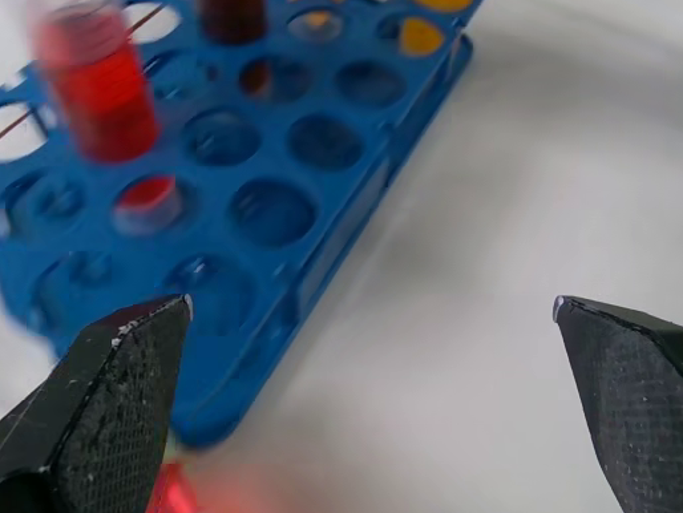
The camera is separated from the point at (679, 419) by 2.6 inches.
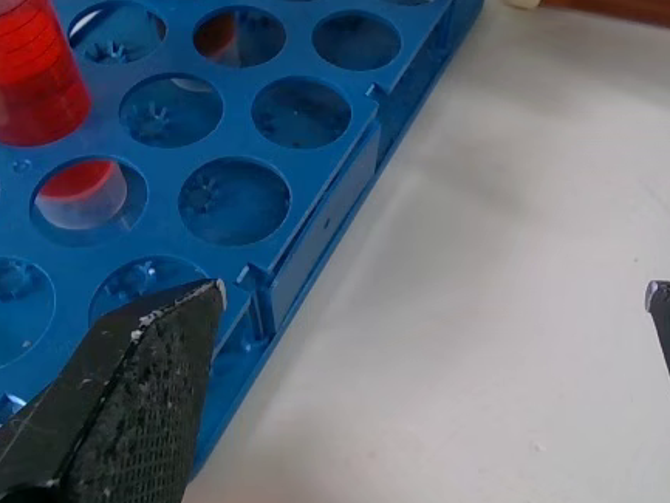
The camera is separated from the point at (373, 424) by 6.9 inches.
